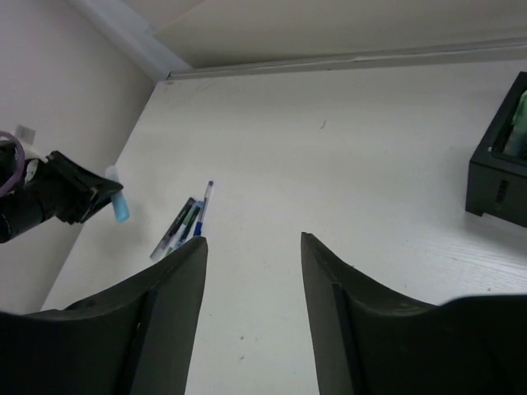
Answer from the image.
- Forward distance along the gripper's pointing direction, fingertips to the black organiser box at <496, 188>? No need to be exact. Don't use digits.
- five inches
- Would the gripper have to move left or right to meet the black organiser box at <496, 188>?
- right
